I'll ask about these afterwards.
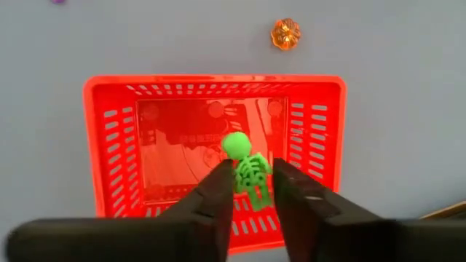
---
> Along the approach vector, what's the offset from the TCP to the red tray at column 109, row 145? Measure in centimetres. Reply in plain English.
The approach depth from the fingertips to the red tray at column 109, row 145 is about 3cm.
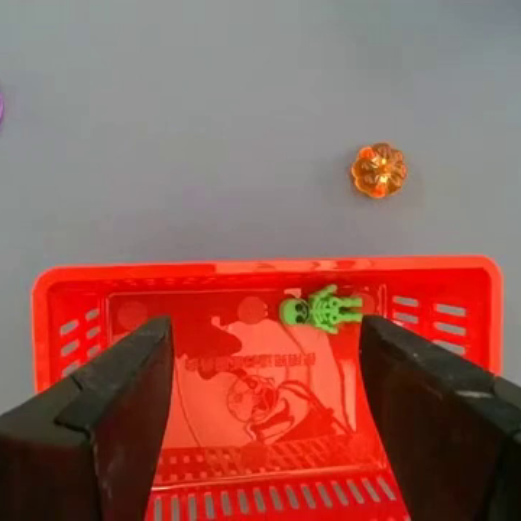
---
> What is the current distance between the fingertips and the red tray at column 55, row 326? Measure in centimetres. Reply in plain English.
From the end effector fingertips to the red tray at column 55, row 326 it is 7cm.
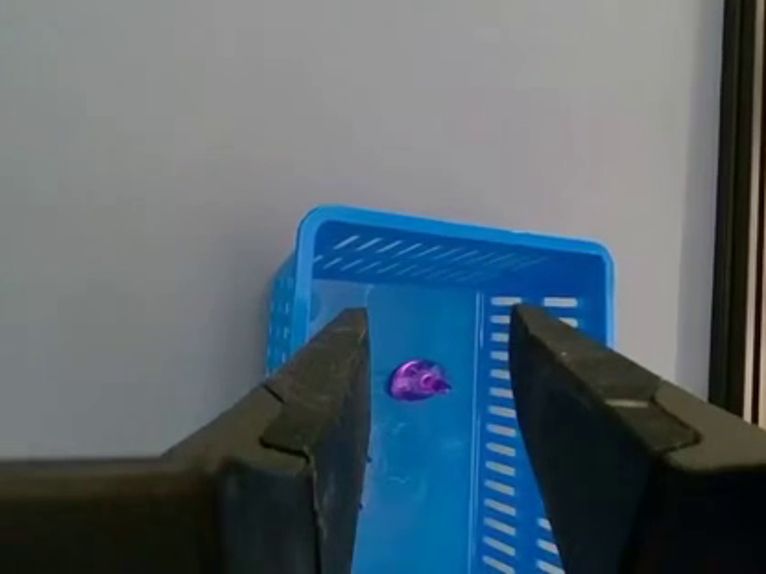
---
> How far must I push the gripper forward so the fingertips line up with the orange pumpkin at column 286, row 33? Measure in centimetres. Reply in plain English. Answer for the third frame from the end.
Counting only the direction the gripper points, the orange pumpkin at column 286, row 33 is ahead of the jaw tips by 11cm.
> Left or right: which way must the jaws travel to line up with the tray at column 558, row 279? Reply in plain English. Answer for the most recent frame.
Aligning the TCP with the tray at column 558, row 279 requires a shift to the right.
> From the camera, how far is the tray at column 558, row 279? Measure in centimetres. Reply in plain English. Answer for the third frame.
The estimated depth of the tray at column 558, row 279 from the camera is 21cm.
